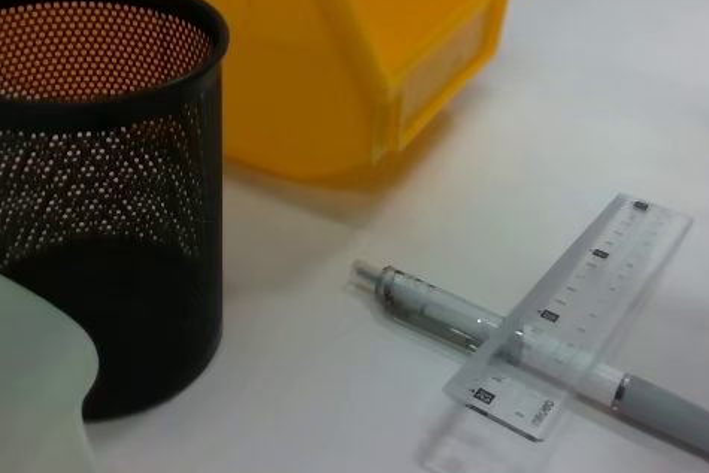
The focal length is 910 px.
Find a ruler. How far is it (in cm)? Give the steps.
Pixel: (520, 378)
Opposite edges: (538, 284), (611, 336)
Span in the image = √((611 - 538)² + (336 - 284)²) = 90 px
True span ≈ 2.9 cm
Distance = focal length × true span / span in the image = 910 × 2.9 / 90 = 29.3 cm
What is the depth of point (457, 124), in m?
0.42
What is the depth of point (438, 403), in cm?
27.6
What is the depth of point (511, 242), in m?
0.35
